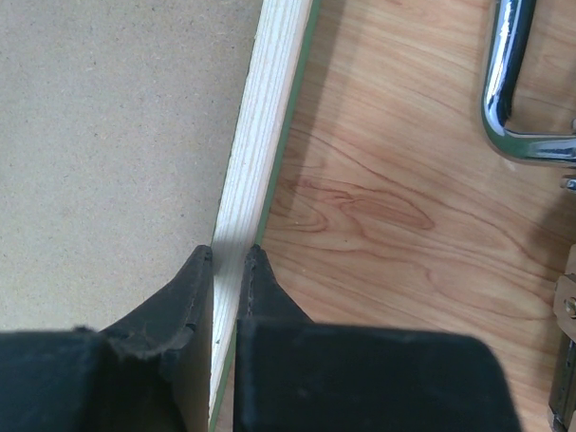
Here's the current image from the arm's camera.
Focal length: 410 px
How far apart, point to point, are the spot at <40, 205> and the spot at <455, 116>? In metres, please.
Around 0.166 m.

depth of the spot at <191, 248>
In metres, please.
Its depth is about 0.164 m.

How far away does the spot at <341, 203> sit from the point where this was shot? In metres, please.
The spot at <341, 203> sits about 0.155 m away.

what is distance of the spot at <221, 207> to the camera
In metres, please.
It's 0.141 m away.

Camera-to-spot at <173, 103> range? In metres, please.
Around 0.152 m.

How much distance separates the camera from the spot at <455, 116>? In metres, please.
The spot at <455, 116> sits about 0.142 m away.

